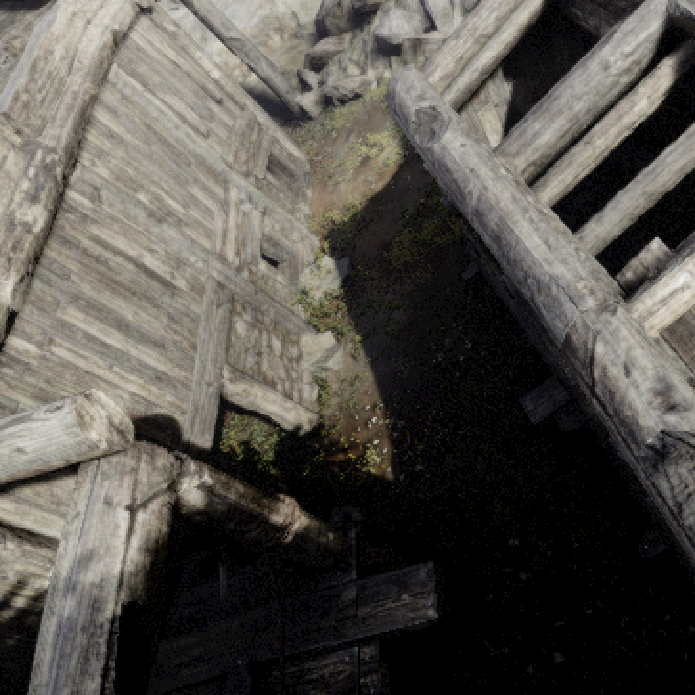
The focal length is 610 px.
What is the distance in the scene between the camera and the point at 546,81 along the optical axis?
7317 mm

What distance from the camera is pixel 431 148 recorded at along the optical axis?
5.82 m

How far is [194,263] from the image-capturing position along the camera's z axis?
30.7 ft

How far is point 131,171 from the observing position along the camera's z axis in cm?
929

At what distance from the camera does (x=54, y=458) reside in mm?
4135

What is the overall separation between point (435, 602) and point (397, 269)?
6.73 meters

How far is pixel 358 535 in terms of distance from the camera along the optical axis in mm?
5647

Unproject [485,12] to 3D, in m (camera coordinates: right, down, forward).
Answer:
(1.52, -3.56, 6.67)

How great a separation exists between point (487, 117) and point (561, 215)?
192 centimetres

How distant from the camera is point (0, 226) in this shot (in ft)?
23.8

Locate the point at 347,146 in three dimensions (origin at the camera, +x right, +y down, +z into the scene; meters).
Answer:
(0.12, -4.18, 13.44)

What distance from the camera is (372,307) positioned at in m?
10.5

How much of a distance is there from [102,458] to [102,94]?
7007mm

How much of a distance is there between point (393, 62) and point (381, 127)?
1477 millimetres

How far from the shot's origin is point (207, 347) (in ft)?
28.8

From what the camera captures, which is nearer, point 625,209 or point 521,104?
point 625,209

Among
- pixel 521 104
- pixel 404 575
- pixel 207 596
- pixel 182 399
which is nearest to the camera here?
pixel 404 575

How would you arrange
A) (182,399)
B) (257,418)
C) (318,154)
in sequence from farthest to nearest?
(318,154) > (257,418) > (182,399)

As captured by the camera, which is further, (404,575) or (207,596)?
(207,596)

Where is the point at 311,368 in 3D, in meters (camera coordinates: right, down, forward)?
(-0.52, 0.39, 10.41)

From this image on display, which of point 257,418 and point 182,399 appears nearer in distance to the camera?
point 182,399

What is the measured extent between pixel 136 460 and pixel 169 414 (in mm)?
3581

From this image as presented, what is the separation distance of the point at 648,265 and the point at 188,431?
5.71m
